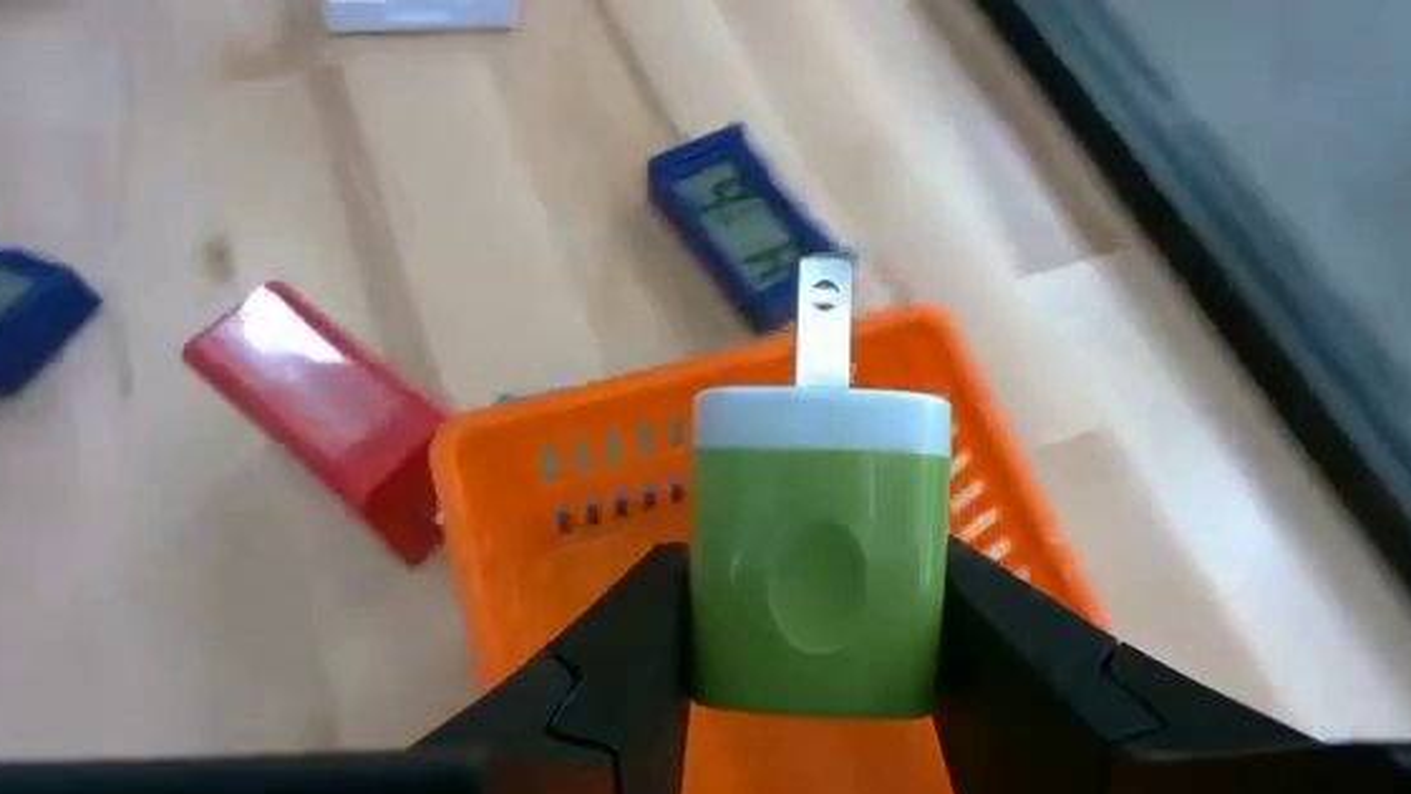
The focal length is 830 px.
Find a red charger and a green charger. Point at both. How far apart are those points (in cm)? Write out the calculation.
Red charger: at (326, 399), depth ≈ 17.7 cm
Green charger: at (817, 452), depth ≈ 8.8 cm
Gap in the image plane ≈ 9.9 cm
Depth gap = 17.7 − 8.8 = 8.9 cm
Total distance = √(gap in the image plane² + depth gap²) = √(9.9² + 8.9²) = 13.3 cm
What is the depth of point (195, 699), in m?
0.193
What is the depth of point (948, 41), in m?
0.311
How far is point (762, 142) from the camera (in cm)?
28.1
